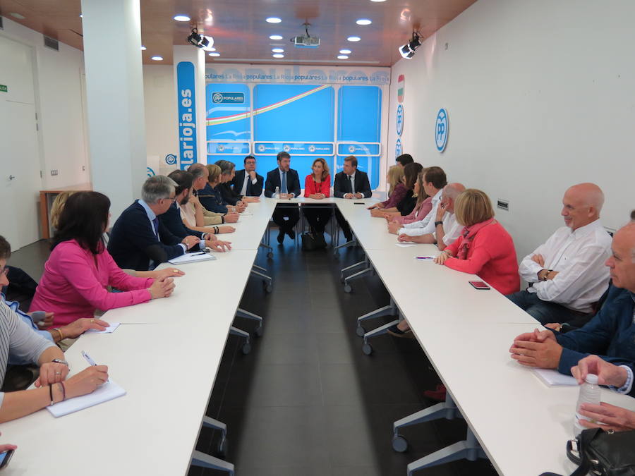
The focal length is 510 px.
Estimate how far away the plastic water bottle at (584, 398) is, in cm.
161.6
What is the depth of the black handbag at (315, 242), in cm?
764.8
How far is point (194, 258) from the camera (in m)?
3.795
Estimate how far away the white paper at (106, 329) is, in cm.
241.1
